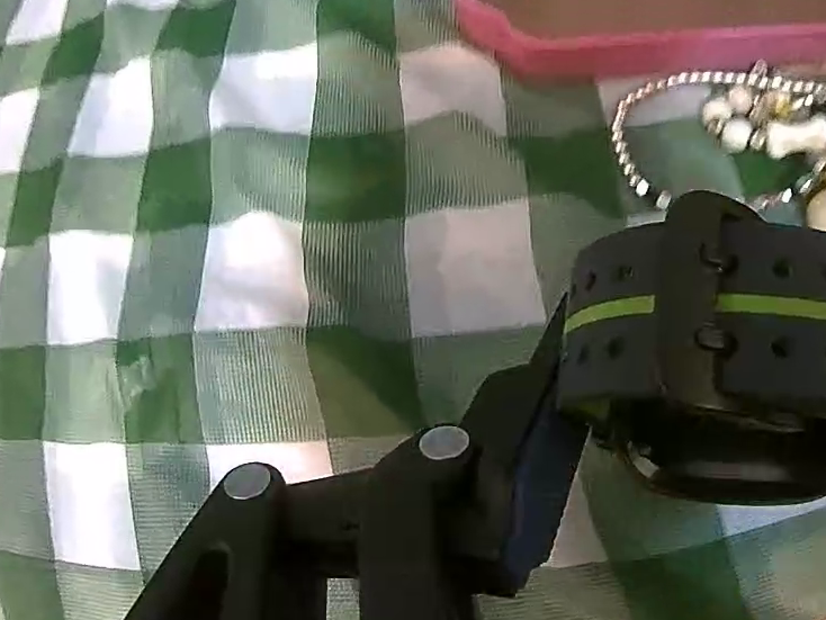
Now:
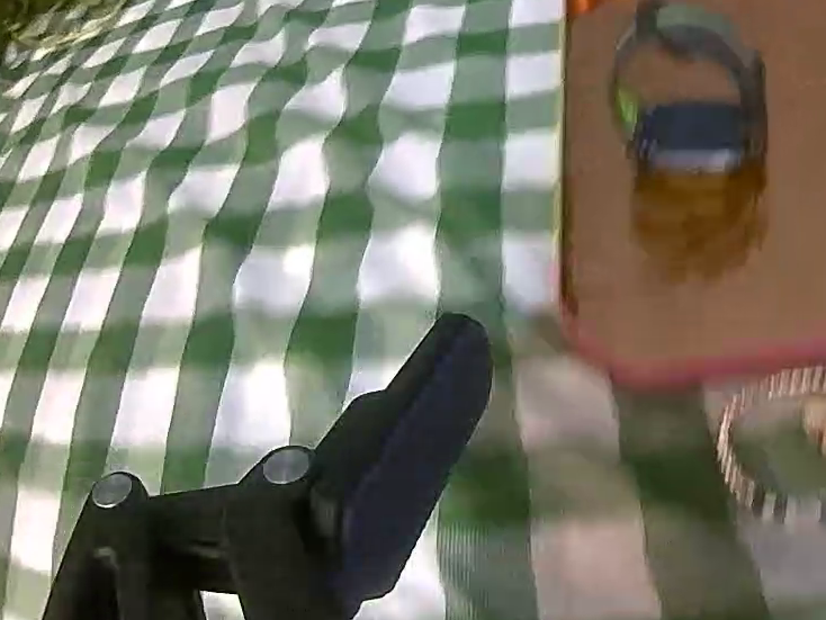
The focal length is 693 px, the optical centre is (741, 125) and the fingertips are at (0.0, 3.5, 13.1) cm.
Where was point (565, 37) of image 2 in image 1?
out of view
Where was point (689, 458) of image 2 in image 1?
[582, 139]
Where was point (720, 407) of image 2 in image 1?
[616, 95]
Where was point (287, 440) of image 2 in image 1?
[147, 140]
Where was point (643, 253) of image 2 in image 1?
out of view
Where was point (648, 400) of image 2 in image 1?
[539, 85]
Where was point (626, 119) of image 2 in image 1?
out of view
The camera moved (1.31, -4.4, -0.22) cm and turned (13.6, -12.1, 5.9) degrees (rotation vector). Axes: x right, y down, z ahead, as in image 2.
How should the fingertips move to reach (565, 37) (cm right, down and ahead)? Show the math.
Same point in image 1: out of view, so can't triangulate
Depth ≈ 30.7 cm
Right of the camera ≈ -8.0 cm
Down from the camera ≈ -4.0 cm
From the fingertips = (right, down, depth) − fingertips = (-8.0, -4.0, 30.7) − (0.0, 3.5, 13.1) = (-8.0, -7.5, 17.6) cm
Between the fingers? no
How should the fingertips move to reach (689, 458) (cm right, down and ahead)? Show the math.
Same point in image 1: (582, 139)
Lens distortion: too large to triangulate
Depth ≈ 17.9 cm
Right of the camera ≈ -1.5 cm
Down from the camera ≈ 9.4 cm
From the fingertips = (right, down, depth) − fingertips = (-1.5, 9.4, 17.9) − (0.0, 3.5, 13.1) = (-1.5, 5.9, 4.8) cm
Between the fingers? no
